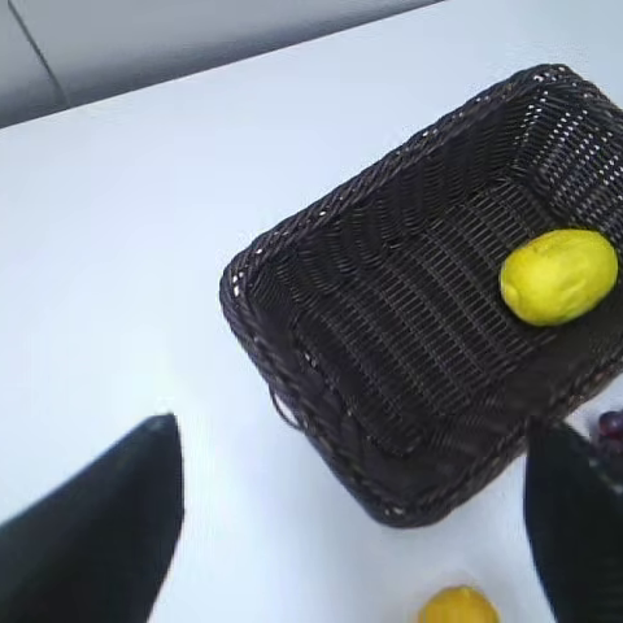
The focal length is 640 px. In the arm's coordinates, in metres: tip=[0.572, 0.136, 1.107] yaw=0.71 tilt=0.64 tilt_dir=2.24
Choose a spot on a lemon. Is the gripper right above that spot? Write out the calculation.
Lemon: pixel (560, 275)
Spot straight below the gripper: (331, 470)
Error right in the picture: about 0.164 m
Error up in the picture: about 0.137 m
Picture right, in the arm's axes = (cos(yaw), sin(yaw)) = (cos(0.71), sin(0.71)) = (0.758, 0.652)
Picture up, in the arm's axes = (-sin(yaw), cos(yaw)) = (-0.652, 0.758)
Move = error right * picture right + error up * picture up = 0.164 * (0.758, 0.652) + 0.137 * (-0.652, 0.758) = (0.035, 0.211) m
Goal = tip + move = (0.572, 0.136) + (0.035, 0.211) = (0.607, 0.347) m
Length of the move = sqrt(0.035^2 + 0.211^2) = 0.214 m
Lined up (within 0.02 m)? 0.214 >= 0.02, so no
